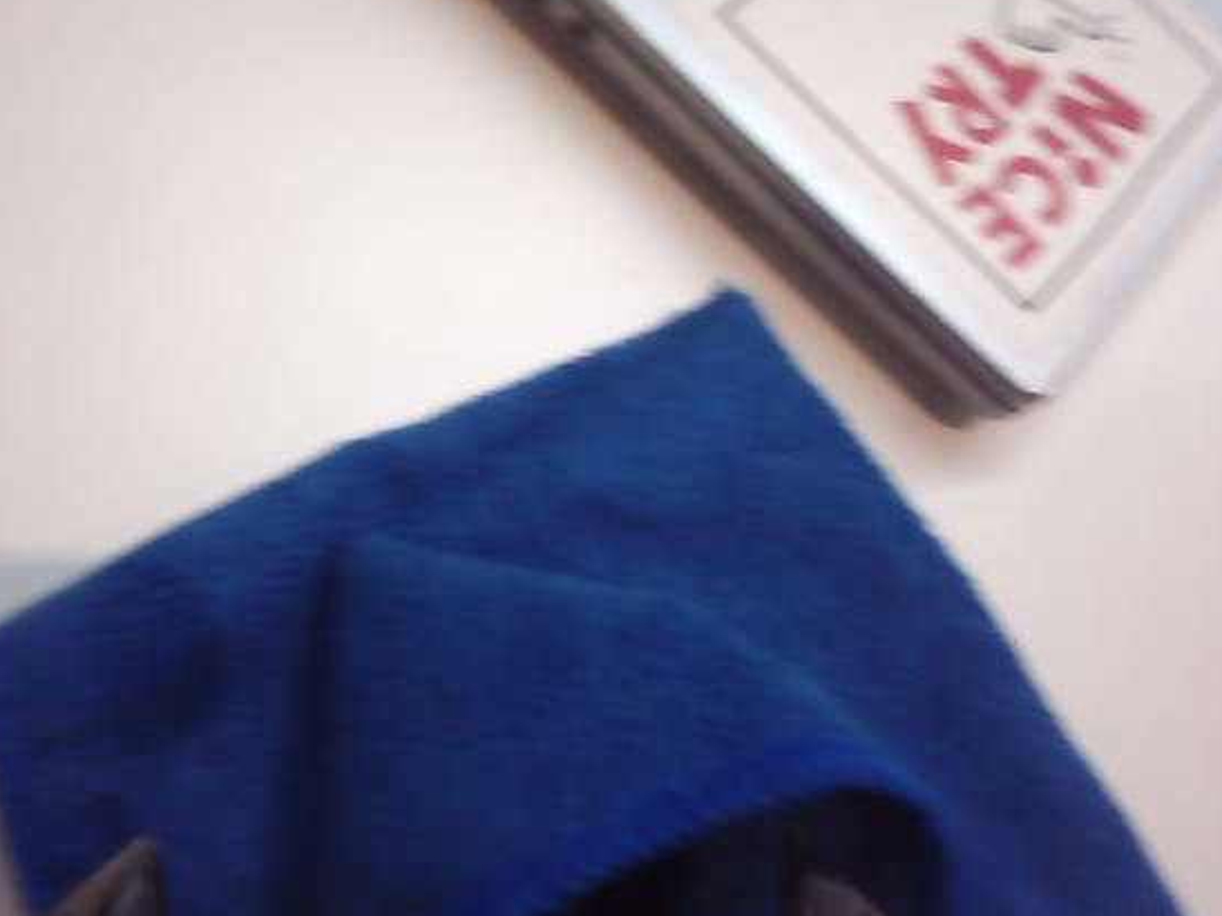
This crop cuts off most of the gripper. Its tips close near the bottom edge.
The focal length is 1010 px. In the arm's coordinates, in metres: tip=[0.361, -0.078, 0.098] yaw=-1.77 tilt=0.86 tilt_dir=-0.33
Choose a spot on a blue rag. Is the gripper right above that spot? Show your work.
Blue rag: at (501, 709)
Spot straight below the gripper: (462, 874)
Offset right in the picture ≈ 0.004 m
Offset up in the picture ≈ 0.017 m
Picture right, in the arm's axes = (cos(yaw), sin(yaw)) = (cos(-1.77), sin(-1.77)) = (-0.198, -0.980)
Picture up, in the arm's axes = (-sin(yaw), cos(yaw)) = (0.980, -0.198)
Move = offset right × picture right + offset up × picture up = 0.004 × (-0.198, -0.980) + 0.017 × (0.980, -0.198) = (0.016, -0.007) m
Target = tip + move = (0.361, -0.078) + (0.016, -0.007) = (0.377, -0.085) m
Distance to move = √(0.016² + (-0.007)²) = 0.017 m
Lined up (within 0.02 m)? 0.017 < 0.02, so yes
